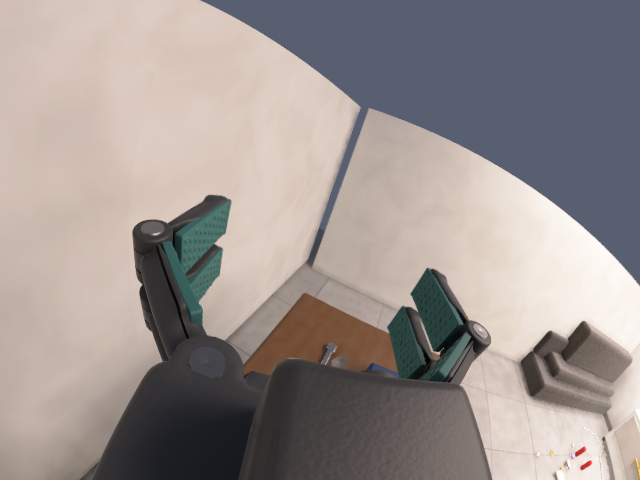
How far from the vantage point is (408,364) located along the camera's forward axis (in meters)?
0.111

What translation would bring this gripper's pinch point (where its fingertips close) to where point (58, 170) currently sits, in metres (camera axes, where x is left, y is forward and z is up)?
(0.504, 0.123, 0.152)

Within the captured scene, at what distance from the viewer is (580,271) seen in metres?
1.378

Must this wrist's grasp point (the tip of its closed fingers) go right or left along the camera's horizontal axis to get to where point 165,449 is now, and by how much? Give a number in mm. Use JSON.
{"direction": "left", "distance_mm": 24}

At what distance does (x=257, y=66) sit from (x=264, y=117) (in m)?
0.217

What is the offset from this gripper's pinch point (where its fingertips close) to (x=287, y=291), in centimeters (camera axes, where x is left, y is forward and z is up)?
(27.6, 189.1, -42.0)

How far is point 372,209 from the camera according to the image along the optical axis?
2.026 meters

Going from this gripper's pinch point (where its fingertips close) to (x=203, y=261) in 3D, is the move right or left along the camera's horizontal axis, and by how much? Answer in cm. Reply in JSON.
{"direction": "left", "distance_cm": 5.9}

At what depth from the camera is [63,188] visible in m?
0.283

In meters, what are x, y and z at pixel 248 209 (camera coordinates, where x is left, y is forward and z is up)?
(0.320, 1.050, 0.136)

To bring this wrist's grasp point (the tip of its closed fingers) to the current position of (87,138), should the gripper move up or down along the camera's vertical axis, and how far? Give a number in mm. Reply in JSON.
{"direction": "up", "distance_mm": 220}

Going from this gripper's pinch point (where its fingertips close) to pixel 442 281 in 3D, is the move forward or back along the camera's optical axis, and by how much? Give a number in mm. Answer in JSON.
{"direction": "back", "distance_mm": 18}

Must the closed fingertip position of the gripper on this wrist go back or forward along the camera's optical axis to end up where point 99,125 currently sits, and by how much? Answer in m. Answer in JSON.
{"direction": "forward", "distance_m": 0.173}

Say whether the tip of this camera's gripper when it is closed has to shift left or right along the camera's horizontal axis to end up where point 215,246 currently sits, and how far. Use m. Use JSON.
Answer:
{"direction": "left", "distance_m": 0.058}

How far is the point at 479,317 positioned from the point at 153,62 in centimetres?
276.4

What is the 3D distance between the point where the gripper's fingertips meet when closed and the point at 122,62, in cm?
56.1

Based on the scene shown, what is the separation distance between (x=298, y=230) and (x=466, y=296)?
1646mm

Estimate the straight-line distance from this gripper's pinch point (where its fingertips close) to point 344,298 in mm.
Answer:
2121

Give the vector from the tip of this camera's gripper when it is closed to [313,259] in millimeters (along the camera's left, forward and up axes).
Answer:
(69, 2471, -191)

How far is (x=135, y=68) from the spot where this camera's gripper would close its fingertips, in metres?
0.566
